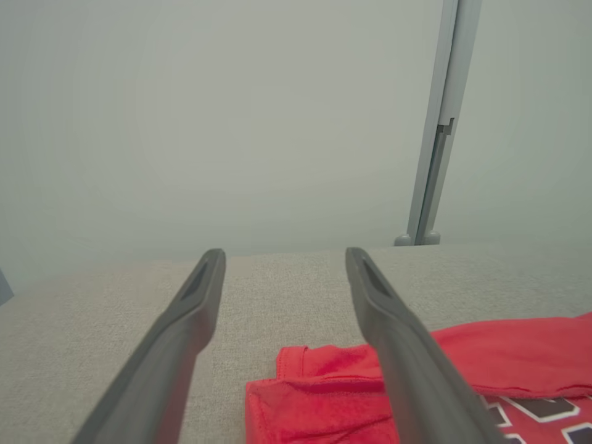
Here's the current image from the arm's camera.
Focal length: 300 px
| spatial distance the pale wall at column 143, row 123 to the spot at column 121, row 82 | 7.7cm |
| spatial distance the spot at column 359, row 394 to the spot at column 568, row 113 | 81.4cm |
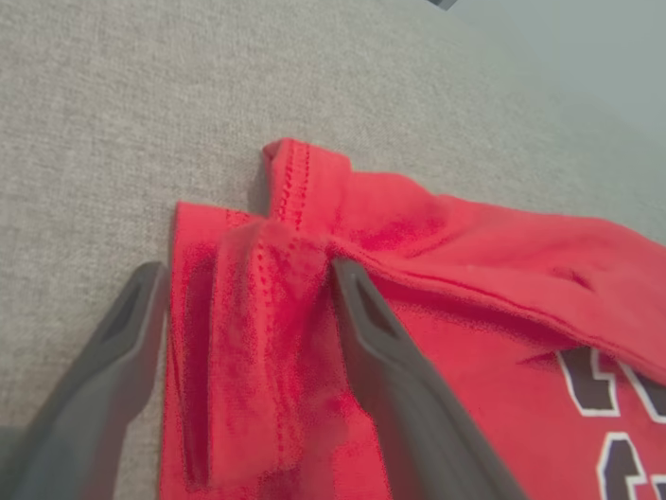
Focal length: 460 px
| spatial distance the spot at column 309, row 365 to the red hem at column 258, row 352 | 1.9cm |
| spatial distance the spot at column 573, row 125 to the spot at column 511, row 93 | 7.5cm |
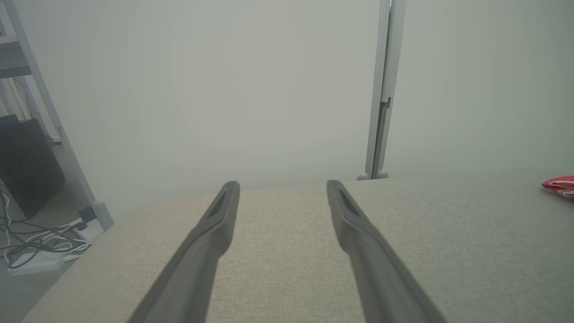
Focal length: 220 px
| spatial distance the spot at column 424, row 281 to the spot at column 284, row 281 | 16.6cm |
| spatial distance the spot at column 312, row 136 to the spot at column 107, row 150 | 66.7cm |
